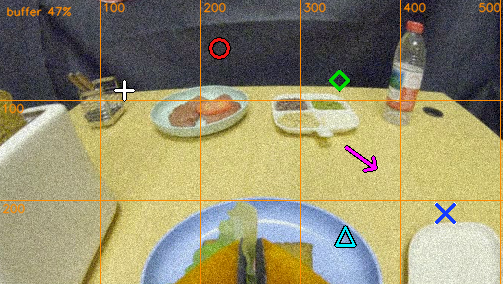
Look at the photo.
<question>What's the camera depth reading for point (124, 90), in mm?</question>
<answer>759 millimeters.</answer>
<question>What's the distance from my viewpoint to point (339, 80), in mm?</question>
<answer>727 millimeters.</answer>
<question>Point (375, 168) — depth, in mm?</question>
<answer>330 millimeters.</answer>
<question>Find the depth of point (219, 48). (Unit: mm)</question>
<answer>683 millimeters.</answer>
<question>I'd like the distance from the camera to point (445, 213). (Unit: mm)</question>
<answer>227 millimeters.</answer>
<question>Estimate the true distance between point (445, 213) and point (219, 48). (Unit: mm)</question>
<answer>726 millimeters.</answer>
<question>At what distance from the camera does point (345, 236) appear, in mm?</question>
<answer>198 millimeters.</answer>
